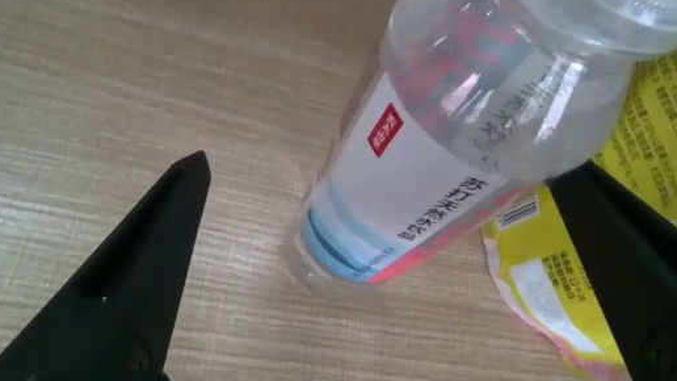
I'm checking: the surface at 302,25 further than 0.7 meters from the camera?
no
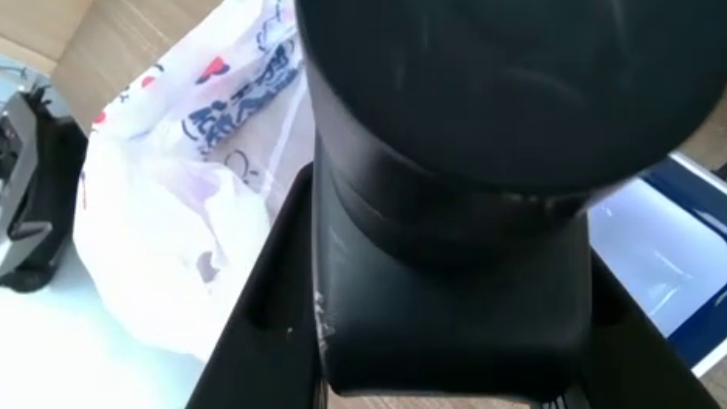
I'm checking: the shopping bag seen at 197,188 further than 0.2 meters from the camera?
yes
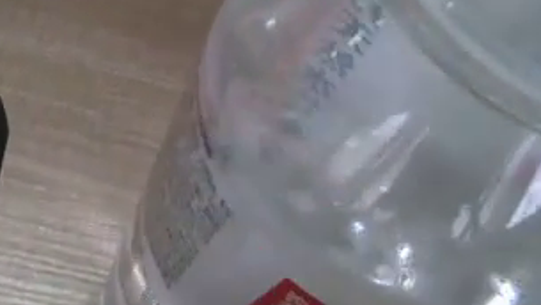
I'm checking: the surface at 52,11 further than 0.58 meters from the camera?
no
